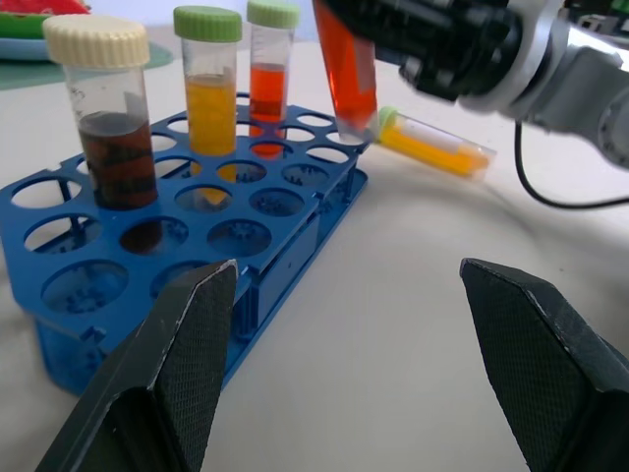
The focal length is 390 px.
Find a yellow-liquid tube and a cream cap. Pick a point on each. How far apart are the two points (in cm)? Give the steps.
Yellow-liquid tube: at (438, 146), depth ≈ 36.0 cm
Cream cap: at (97, 42), depth ≈ 13.3 cm
Offset in the image plane ≈ 19.1 cm
Depth offset = 36.0 - 13.3 = 22.7 cm
Total distance = √(offset in the image plane² + depth offset²) = √(19.1² + 22.7²) = 29.7 cm
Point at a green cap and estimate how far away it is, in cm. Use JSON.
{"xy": [207, 25], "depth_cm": 18.8}
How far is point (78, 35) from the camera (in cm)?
13.1
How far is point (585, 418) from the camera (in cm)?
5.9
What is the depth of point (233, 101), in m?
0.224
